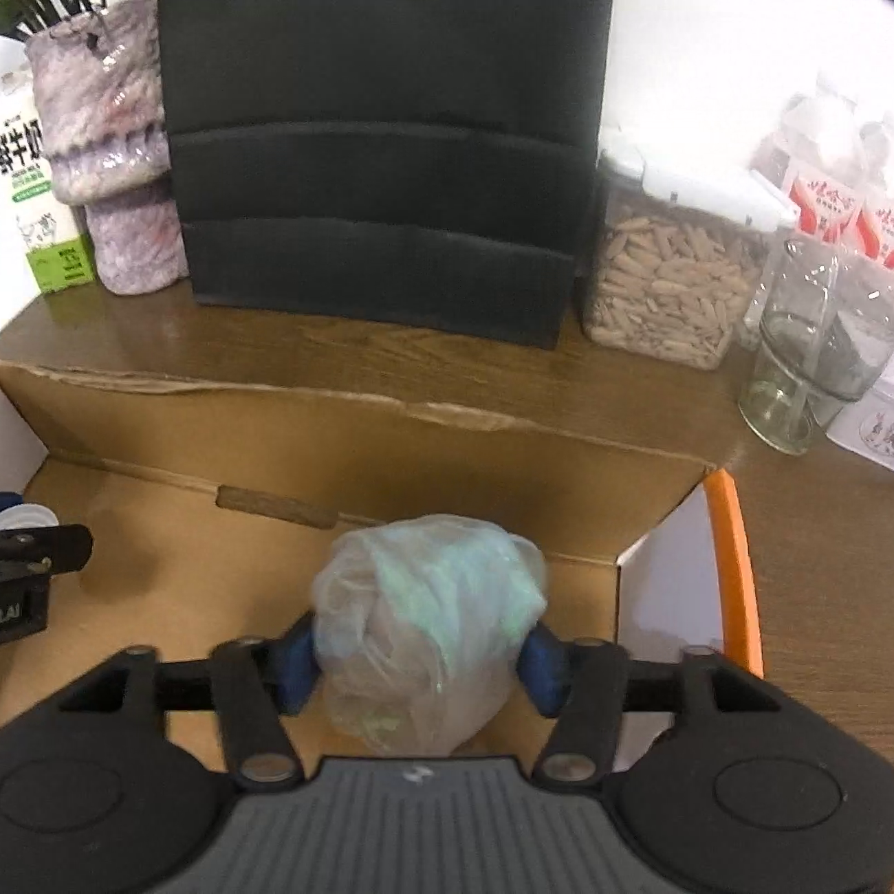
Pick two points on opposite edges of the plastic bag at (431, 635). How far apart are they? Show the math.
Actual size ≈ 4.9 cm
Endpoints: (314, 638), (526, 634)
Apparent size = sqrt((526 - 314)^2 + (638 - 634)^2) = 212 px
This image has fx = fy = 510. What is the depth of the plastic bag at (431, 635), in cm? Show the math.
Depth = focal length * actual size / apparent size = 510 * 4.9 / 212 = 11.8 cm
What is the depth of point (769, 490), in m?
0.230
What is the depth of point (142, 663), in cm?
7.8
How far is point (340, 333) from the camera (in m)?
0.301
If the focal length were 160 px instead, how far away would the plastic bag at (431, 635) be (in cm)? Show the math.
Depth = focal length * actual size / apparent size = 160 * 4.9 / 212 = 3.7 cm
